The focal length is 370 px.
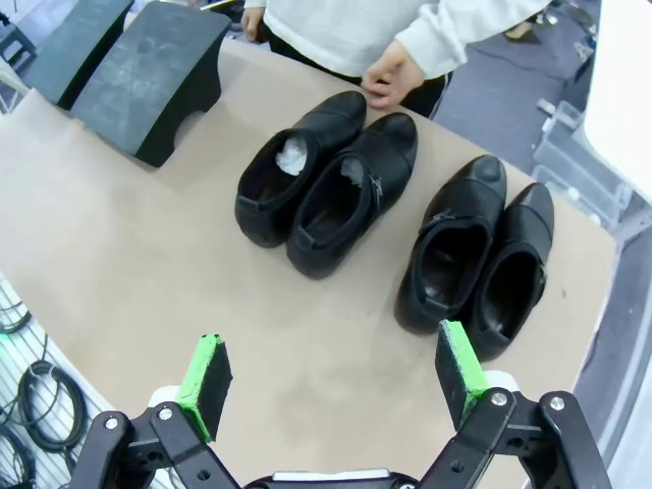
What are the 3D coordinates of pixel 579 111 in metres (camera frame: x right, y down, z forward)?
(1.288, -0.729, 1.491)

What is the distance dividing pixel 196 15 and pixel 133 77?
0.138 m

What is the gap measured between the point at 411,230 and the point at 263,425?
1.003 ft

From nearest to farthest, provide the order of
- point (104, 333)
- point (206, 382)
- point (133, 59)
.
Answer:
1. point (206, 382)
2. point (104, 333)
3. point (133, 59)

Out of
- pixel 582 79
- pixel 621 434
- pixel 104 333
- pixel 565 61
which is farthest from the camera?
pixel 565 61

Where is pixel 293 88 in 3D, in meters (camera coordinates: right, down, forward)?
(-0.054, -0.267, 0.557)

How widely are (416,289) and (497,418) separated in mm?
289

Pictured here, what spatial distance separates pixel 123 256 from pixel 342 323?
0.319 m

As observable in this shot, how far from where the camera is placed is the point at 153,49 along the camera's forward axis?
48.1cm

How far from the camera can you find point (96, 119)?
48.2 centimetres

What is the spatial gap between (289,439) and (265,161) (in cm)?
32.6

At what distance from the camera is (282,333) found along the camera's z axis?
43.8 cm

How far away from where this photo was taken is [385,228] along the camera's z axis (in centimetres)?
47.9

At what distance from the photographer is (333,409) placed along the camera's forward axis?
16.10 inches

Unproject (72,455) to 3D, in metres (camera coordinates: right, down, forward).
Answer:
(-0.468, 0.371, 0.493)

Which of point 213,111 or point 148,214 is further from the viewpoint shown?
point 213,111

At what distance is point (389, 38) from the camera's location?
48.8 cm

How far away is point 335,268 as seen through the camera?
0.463m

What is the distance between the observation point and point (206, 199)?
49.8cm

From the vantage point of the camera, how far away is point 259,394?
0.415m

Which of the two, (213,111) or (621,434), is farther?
(621,434)

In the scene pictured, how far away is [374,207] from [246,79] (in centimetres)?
33.8

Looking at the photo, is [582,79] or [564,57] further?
[564,57]
